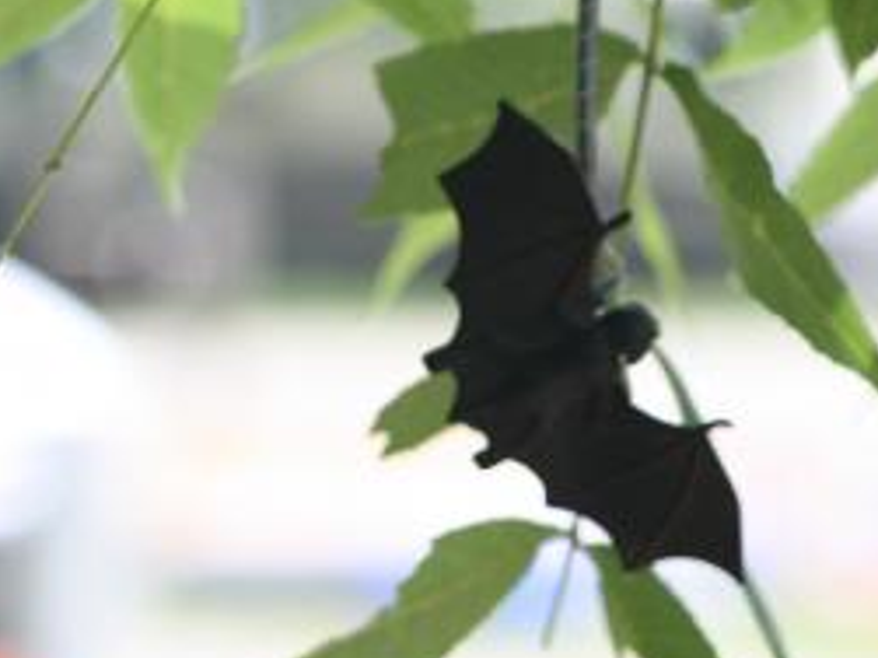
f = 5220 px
The distance between the lens and the green leaf at (778, 243) is 1.04 m.
The distance of the green leaf at (778, 243) from the black bat decoration at (568, 358) is about 0.12 m.
The estimated depth of the black bat decoration at (568, 358) from the camera is 0.93 m.
From the viewpoint of this photo, the spot at (519, 211) is 0.93 m away.
The distance from the camera to the spot at (522, 411) is 0.93 m.
